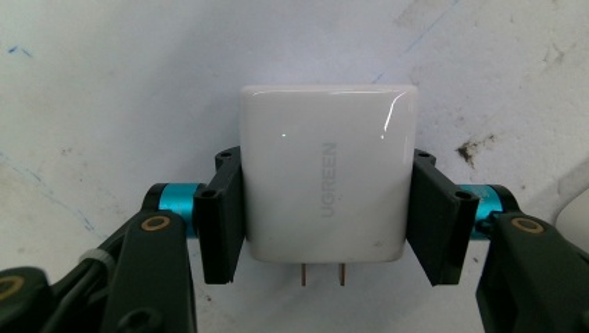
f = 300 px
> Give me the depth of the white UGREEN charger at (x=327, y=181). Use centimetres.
Around 7 centimetres.
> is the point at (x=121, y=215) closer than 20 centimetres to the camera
yes
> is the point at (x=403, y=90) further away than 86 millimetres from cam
no
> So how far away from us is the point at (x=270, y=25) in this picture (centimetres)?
9 centimetres or so.
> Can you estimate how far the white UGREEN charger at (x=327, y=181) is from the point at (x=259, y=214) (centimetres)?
Looks like 2 centimetres.
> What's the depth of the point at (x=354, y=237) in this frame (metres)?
0.08 metres, roughly.
